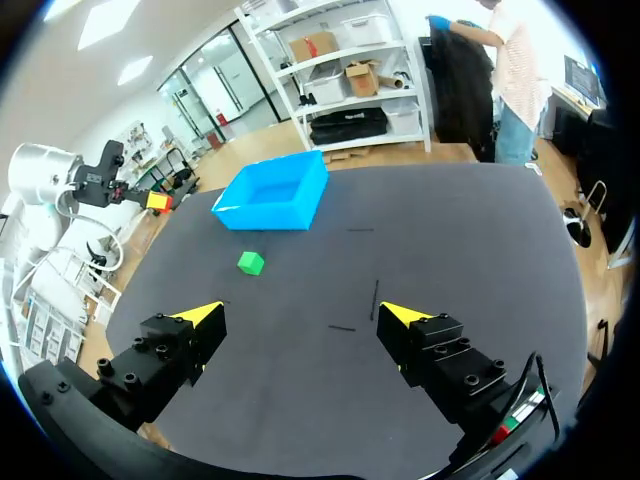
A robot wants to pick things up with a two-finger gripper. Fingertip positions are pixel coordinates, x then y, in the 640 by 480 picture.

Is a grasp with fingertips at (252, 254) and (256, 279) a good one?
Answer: Yes

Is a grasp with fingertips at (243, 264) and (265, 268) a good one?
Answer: Yes

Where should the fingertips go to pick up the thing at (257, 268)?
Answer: [[245, 283], [260, 250]]

